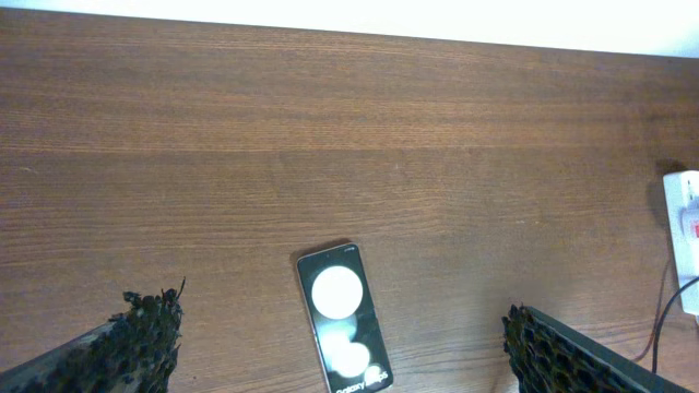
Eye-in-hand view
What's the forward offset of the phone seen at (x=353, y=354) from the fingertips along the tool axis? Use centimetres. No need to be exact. 20cm
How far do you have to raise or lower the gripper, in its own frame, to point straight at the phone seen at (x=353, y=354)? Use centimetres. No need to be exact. down 25cm
